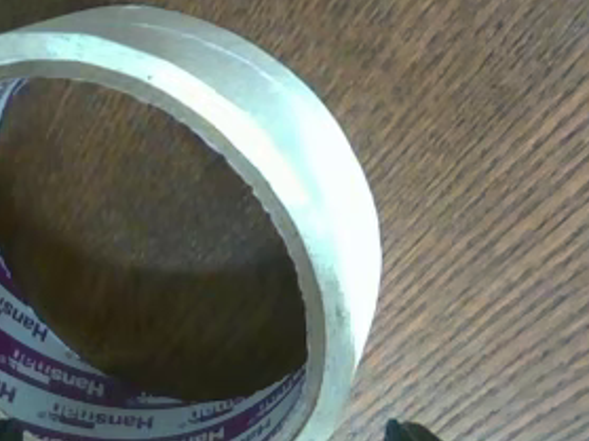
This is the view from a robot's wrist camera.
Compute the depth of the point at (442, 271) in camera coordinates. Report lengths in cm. 12.1
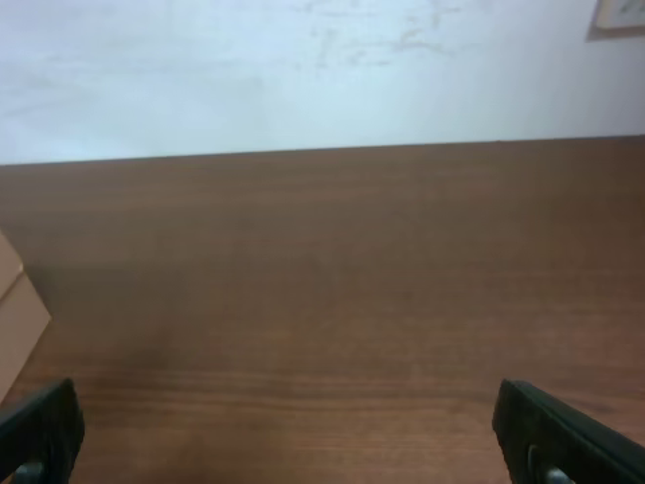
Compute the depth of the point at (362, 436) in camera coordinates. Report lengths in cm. 28.2
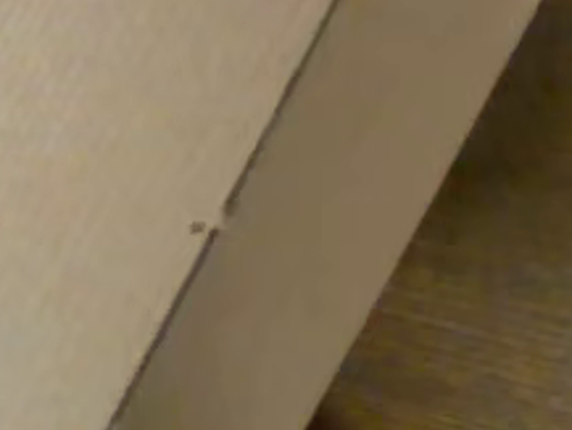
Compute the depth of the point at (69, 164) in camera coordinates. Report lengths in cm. 13.2
